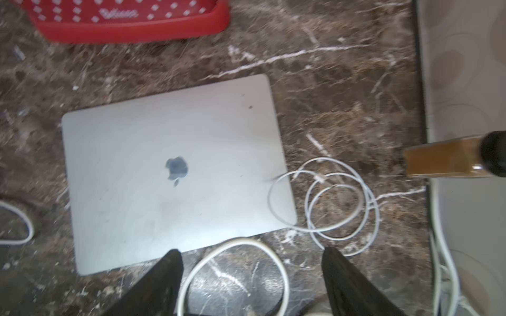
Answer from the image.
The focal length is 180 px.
- gripper tip distance to the silver laptop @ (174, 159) (cm): 20
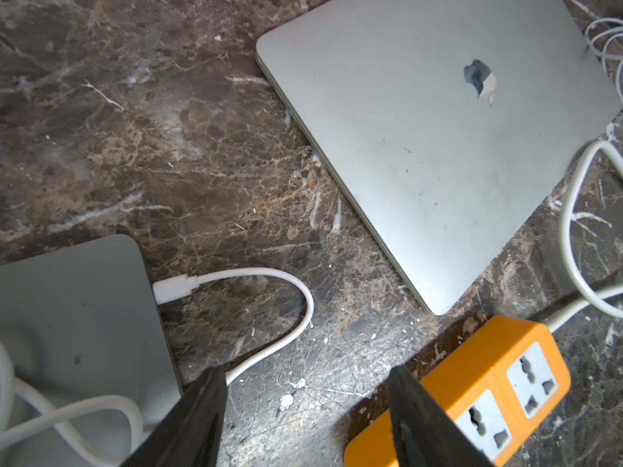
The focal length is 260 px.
- gripper tip distance to the grey laptop @ (446, 166) (cm): 17
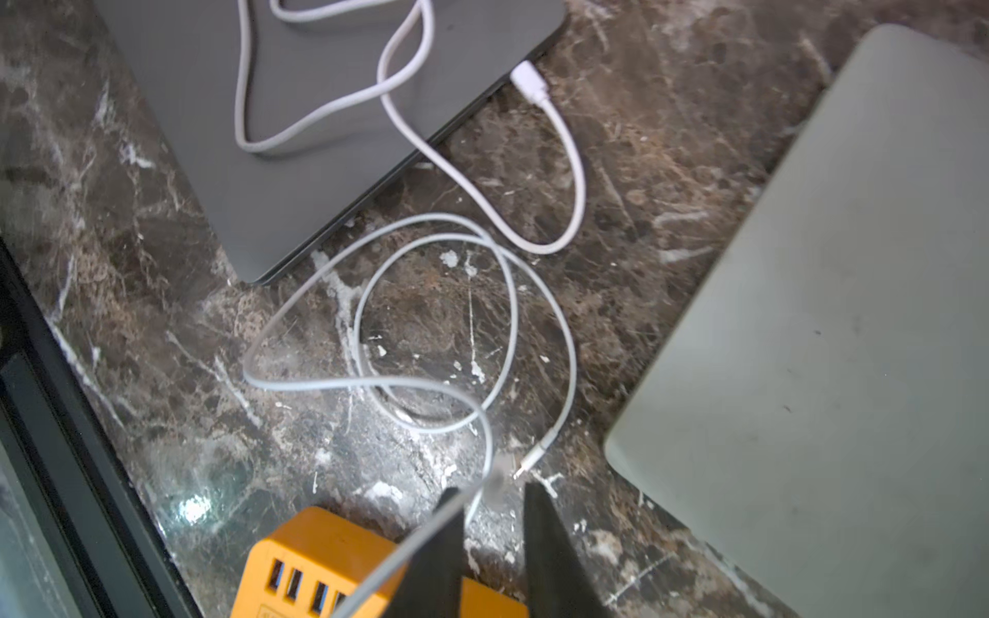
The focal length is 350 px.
- gripper tip distance to the orange power strip (cm): 11
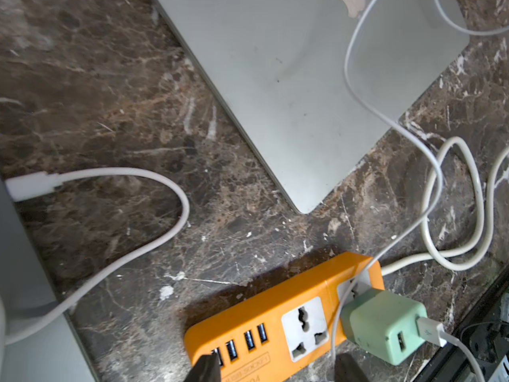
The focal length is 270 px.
- gripper tip distance to the silver laptop @ (266, 32) (cm): 20
